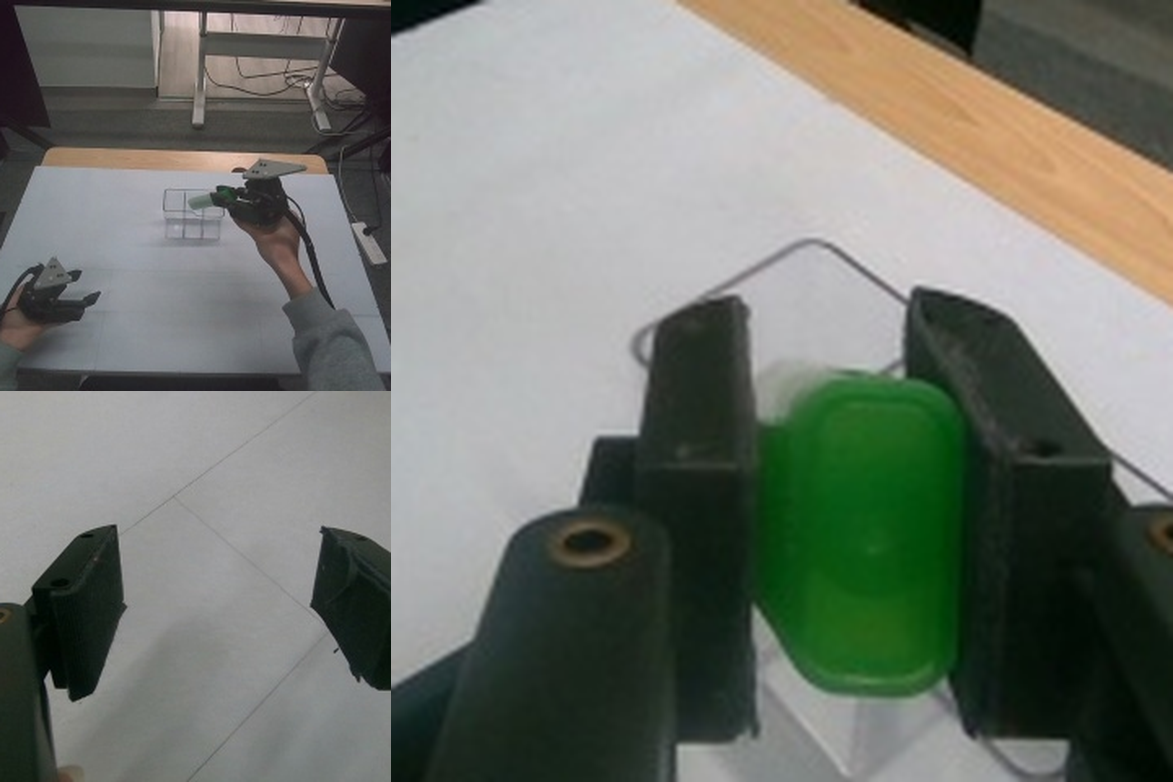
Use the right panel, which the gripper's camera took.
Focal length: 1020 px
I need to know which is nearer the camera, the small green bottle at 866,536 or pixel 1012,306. The small green bottle at 866,536
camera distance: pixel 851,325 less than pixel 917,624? No
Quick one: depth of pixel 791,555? Approx. 8.8 cm
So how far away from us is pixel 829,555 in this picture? Approx. 8.8 cm
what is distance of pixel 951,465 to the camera Approx. 8.8 cm
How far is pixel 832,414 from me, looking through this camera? Approx. 8.7 cm
